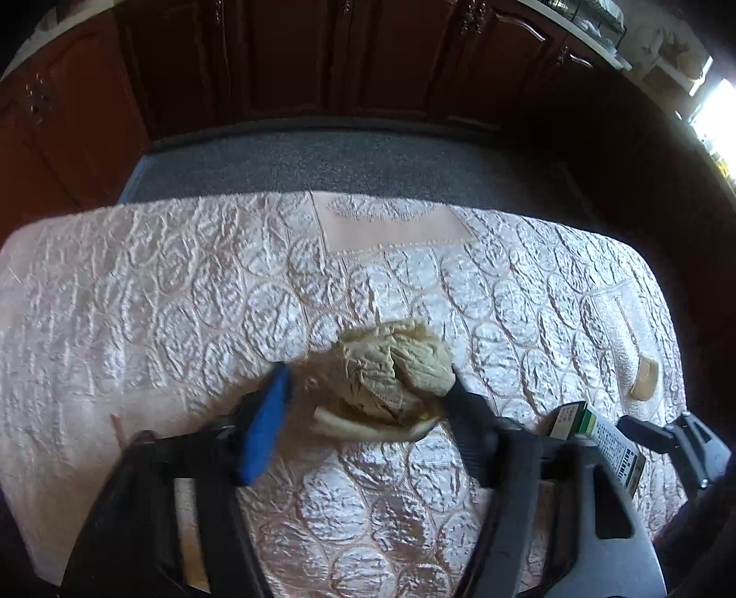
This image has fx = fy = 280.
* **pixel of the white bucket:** Not in frame
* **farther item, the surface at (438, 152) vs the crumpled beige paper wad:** The surface at (438, 152)
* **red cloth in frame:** No
